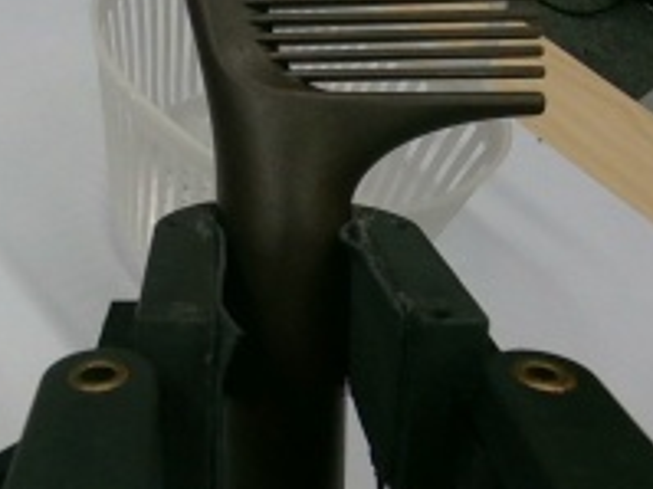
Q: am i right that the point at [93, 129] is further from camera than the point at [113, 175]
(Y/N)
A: Y.
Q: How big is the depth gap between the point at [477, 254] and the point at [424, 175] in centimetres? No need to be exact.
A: 5 centimeters.
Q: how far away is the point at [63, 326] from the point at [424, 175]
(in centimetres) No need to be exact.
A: 14 centimeters.
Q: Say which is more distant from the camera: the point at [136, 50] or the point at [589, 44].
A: The point at [589, 44].
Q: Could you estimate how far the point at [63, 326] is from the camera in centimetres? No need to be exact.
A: 25 centimeters.
